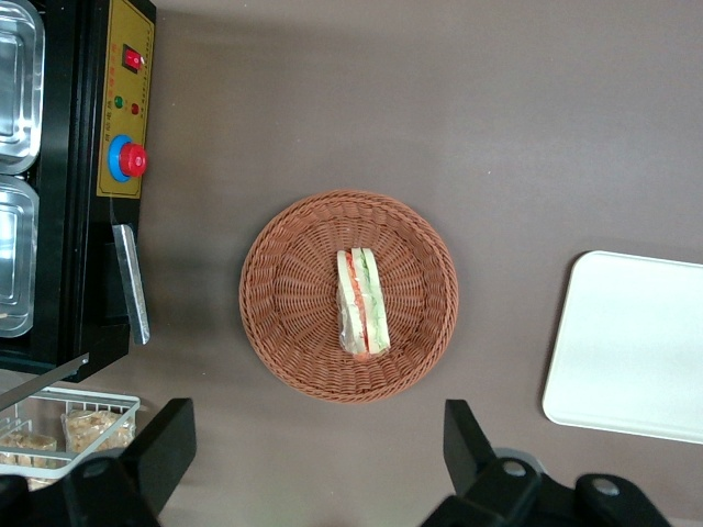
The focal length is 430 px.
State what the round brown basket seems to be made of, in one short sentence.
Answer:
It seems to be made of woven wicker.
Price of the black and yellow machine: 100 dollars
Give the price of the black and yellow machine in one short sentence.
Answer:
The machine costs 100 dollars.
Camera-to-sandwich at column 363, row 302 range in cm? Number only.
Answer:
55.5
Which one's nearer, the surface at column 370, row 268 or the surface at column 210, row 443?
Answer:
surface at column 370, row 268
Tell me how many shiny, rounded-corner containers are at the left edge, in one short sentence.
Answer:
There are two shiny containers.
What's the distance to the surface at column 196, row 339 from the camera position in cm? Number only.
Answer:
65.0
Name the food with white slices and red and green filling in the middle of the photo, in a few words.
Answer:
A wrapped sandwich.
